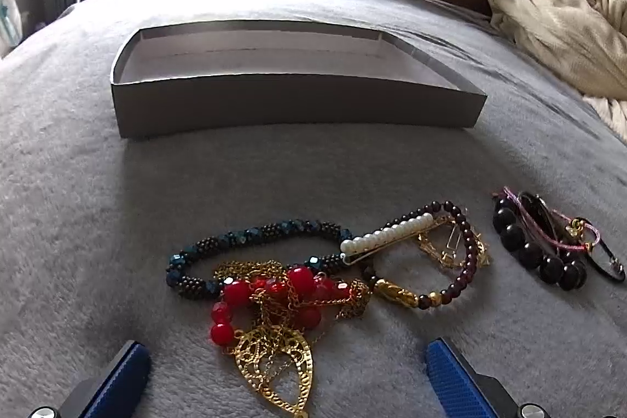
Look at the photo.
the gold pendant at column 257, row 349_width ... 2.7 cm
the gold pendant at column 257, row 349 depth value ... 10.3 cm
farther object (the soft grey blanket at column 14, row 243 | the grey box) ... the grey box
